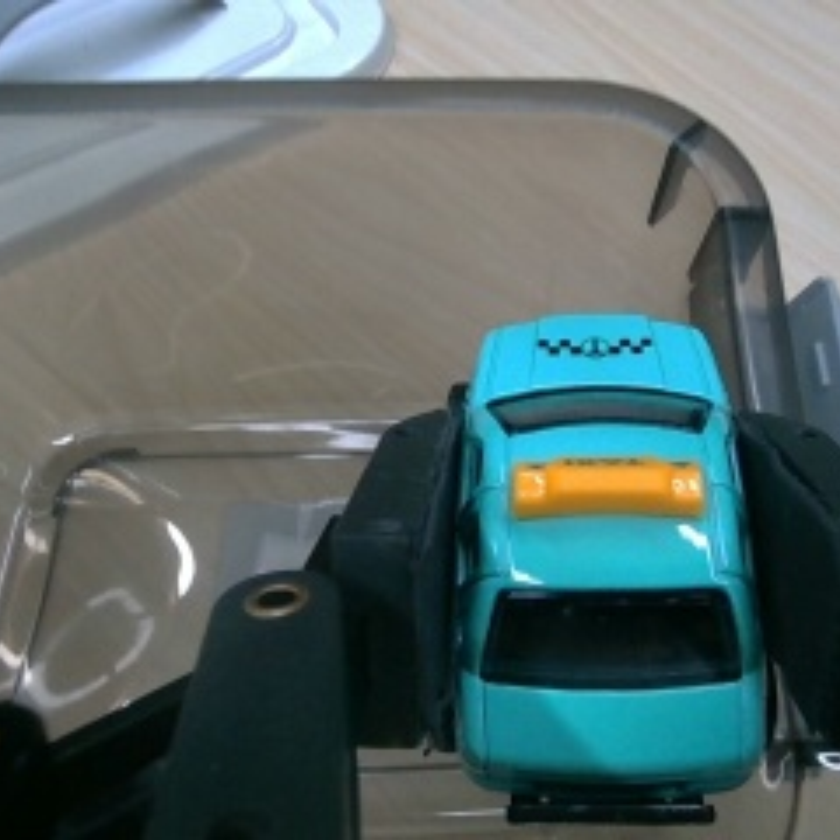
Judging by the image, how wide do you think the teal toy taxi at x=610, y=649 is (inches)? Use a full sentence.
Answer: The estimated width of the teal toy taxi at x=610, y=649 is 1.2 in.
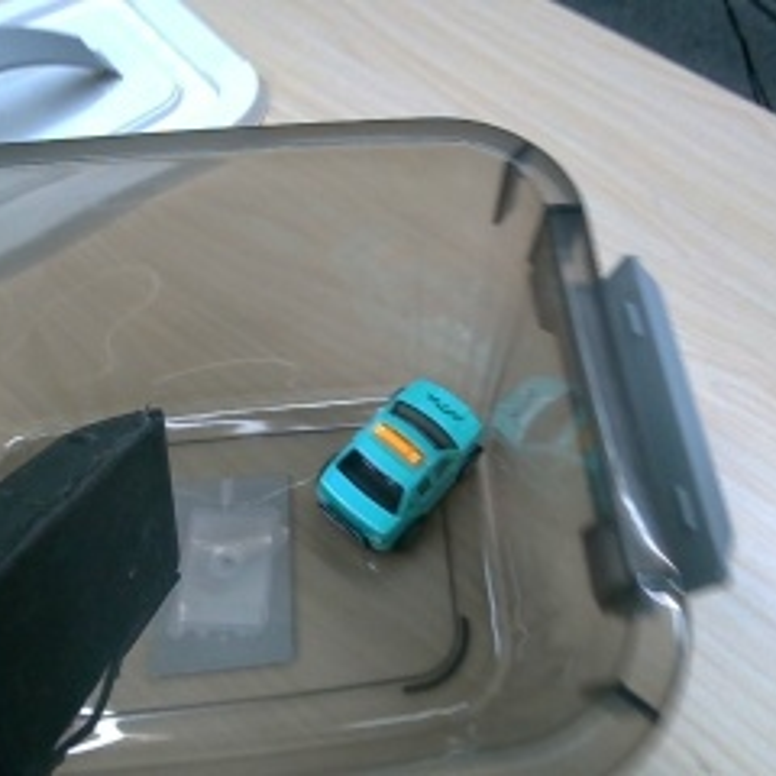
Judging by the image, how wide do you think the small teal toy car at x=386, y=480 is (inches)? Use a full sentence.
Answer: The estimated width of the small teal toy car at x=386, y=480 is 1.5 in.
